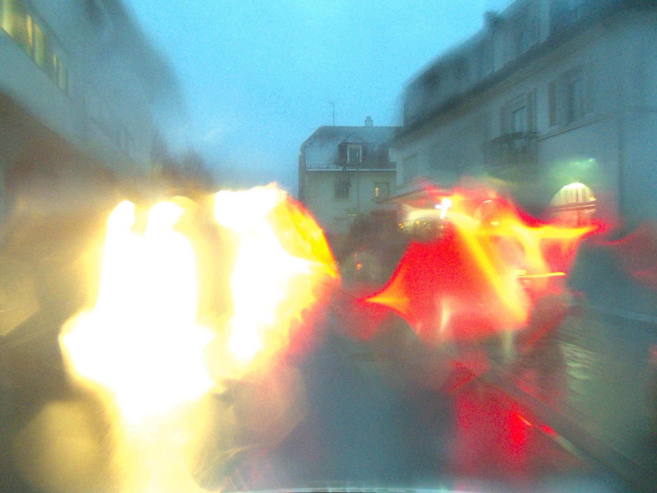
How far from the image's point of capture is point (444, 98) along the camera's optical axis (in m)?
32.4

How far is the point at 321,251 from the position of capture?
31.1 meters

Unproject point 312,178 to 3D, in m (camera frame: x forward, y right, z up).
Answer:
(50.60, -1.21, 4.99)

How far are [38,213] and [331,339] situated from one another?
12.5 meters

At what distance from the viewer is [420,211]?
117 ft

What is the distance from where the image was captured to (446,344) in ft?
32.4

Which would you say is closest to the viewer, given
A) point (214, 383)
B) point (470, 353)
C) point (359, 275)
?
point (214, 383)

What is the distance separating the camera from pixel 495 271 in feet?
32.1

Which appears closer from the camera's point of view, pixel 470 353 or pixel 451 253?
pixel 470 353

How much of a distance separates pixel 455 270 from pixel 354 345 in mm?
1898

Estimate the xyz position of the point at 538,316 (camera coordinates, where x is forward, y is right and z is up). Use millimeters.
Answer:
(9805, 3110, -986)

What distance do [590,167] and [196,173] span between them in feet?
101

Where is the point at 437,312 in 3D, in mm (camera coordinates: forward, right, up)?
(9802, 1620, -923)

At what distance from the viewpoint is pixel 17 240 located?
19.0m

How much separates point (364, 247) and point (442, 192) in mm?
14053

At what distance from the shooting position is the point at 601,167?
19.3 meters

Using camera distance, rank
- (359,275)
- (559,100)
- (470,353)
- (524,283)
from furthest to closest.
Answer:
(559,100) → (359,275) → (524,283) → (470,353)

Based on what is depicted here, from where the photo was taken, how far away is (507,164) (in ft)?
82.3

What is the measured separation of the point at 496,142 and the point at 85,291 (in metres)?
16.3

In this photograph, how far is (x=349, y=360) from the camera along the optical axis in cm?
847

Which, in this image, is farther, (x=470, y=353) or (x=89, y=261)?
(x=89, y=261)

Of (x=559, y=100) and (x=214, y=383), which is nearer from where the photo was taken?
(x=214, y=383)

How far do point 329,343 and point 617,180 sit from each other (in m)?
12.3
